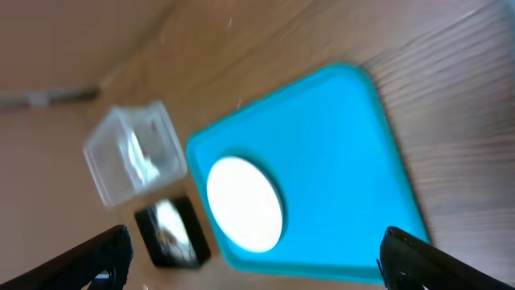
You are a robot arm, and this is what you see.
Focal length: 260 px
Question: Side of the large teal tray at pixel 311,134 with respect to the end effector: left or right?
A) left B) right
Answer: B

Question: From the fingertips, how far forward (along the gripper axis) is the large teal tray at pixel 311,134?
A) 536 mm B) 153 mm C) 1004 mm D) 286 mm
Answer: D

